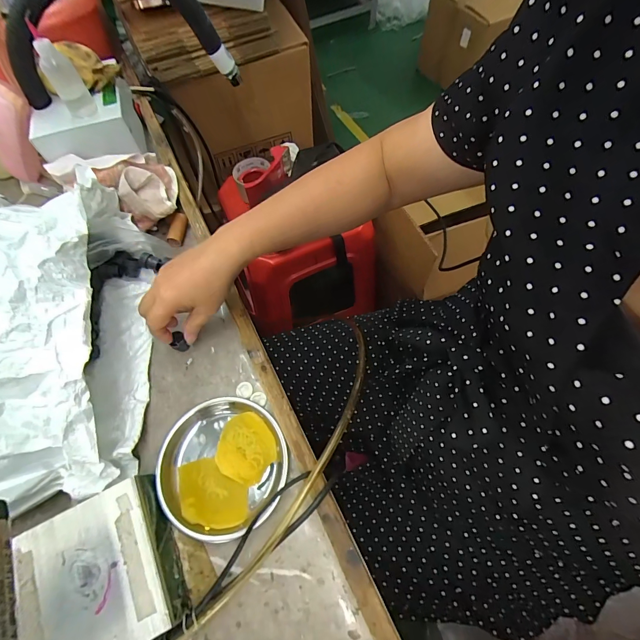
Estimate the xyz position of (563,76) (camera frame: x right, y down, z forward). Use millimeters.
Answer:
(124, -125, 181)

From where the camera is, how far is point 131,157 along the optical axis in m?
0.463

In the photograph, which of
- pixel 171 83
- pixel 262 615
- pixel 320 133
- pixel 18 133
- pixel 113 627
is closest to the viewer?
pixel 113 627

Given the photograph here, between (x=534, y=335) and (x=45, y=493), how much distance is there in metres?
0.444

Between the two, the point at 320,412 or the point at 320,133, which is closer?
the point at 320,412

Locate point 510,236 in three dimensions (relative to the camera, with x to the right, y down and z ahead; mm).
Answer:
(106, -47, 197)

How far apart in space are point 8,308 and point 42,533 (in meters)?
0.202

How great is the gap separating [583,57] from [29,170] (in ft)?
2.382

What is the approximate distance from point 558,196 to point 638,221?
3.6 centimetres

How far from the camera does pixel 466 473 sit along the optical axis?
1.079 ft

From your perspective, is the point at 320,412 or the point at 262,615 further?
the point at 320,412

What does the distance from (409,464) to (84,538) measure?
33.7 cm

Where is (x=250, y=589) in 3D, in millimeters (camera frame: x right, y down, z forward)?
(-65, 248, 322)

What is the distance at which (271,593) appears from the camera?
1.051 ft

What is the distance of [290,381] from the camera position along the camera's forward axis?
495 mm

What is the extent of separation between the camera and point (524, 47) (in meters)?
0.205

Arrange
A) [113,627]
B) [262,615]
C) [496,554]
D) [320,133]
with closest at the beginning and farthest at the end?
1. [113,627]
2. [262,615]
3. [496,554]
4. [320,133]

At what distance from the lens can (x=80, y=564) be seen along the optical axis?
28.9cm

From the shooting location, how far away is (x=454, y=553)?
386 mm

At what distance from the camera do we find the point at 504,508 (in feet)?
0.951

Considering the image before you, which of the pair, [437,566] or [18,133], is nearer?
[437,566]

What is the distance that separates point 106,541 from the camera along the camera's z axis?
0.296m

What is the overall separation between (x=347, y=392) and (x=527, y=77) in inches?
15.21
